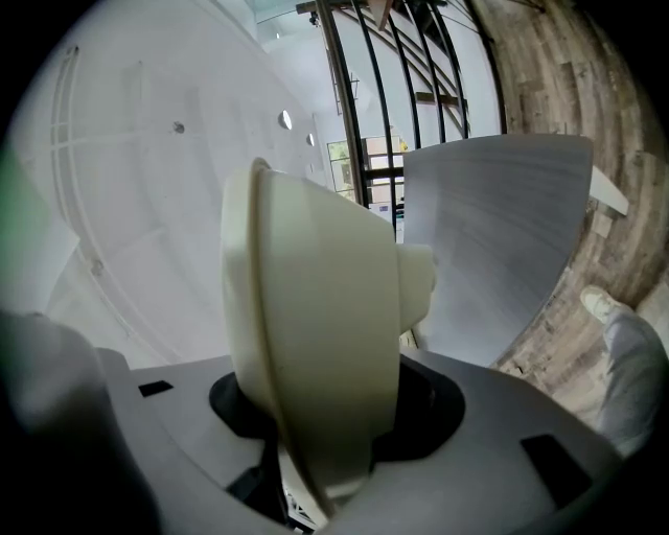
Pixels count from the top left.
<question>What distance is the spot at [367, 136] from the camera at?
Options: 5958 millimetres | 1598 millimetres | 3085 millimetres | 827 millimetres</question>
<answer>5958 millimetres</answer>
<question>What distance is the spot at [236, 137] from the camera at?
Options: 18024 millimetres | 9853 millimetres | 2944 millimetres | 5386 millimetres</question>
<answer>2944 millimetres</answer>
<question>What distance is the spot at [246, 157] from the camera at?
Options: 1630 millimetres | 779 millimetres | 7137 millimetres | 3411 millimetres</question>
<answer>3411 millimetres</answer>
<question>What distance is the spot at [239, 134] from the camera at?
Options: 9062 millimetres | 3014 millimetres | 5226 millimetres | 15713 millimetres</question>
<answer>3014 millimetres</answer>
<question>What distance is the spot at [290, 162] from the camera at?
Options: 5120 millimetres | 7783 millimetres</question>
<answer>5120 millimetres</answer>
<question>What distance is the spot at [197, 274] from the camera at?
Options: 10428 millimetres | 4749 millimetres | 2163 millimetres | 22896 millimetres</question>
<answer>2163 millimetres</answer>
